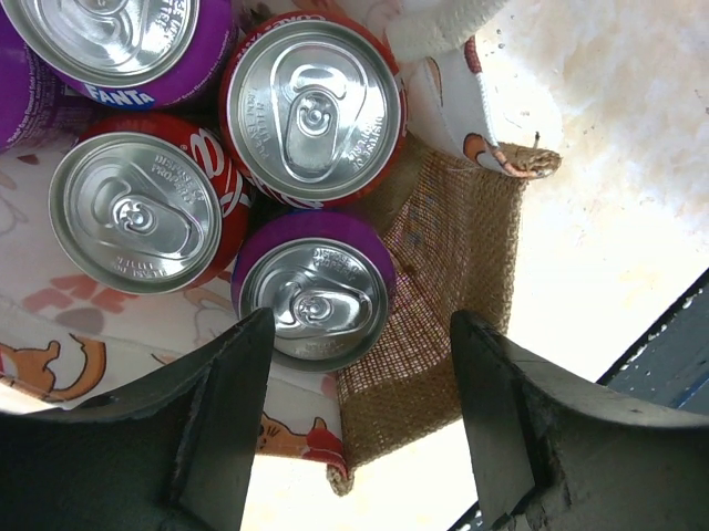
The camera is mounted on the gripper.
<question>Set the gripper width for the purple can at [318, 268]: how wide is it?</question>
<answer>Around 4.7 centimeters</answer>
<question>Can you estimate how far the purple can at [318, 268] is from the red beverage can at [151, 199]?</question>
<answer>Around 5.6 centimeters</answer>
<question>I want to know how far the red beverage can at [151, 199] is from the camera.</question>
<answer>Around 13.3 centimeters</answer>
